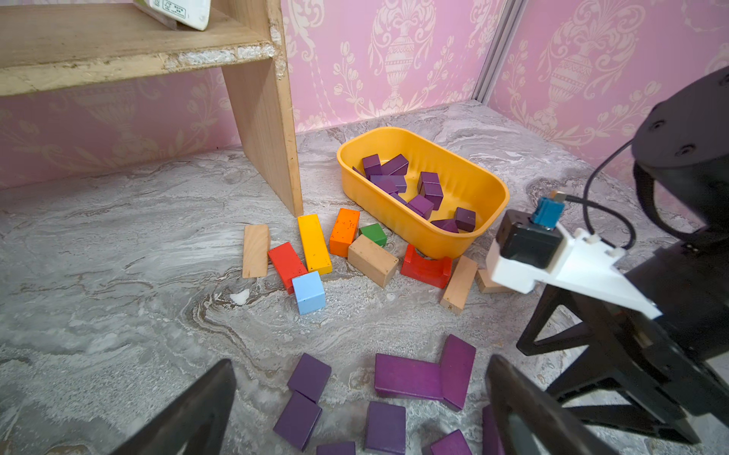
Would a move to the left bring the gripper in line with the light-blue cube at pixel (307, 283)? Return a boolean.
true
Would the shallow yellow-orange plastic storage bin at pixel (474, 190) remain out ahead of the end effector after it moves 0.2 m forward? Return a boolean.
true
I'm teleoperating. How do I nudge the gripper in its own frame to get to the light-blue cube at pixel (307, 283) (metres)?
left: 0.060 m, down: 0.096 m and forward: 0.163 m
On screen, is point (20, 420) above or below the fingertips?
below
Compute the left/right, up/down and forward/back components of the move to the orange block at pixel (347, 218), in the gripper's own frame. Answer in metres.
left: 0.019 m, down: 0.067 m and forward: 0.256 m
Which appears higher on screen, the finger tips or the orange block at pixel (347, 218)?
the orange block at pixel (347, 218)
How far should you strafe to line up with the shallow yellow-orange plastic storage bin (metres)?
right: 0.183 m
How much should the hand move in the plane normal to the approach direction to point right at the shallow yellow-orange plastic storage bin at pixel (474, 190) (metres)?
right: 0.183 m and down: 0.055 m
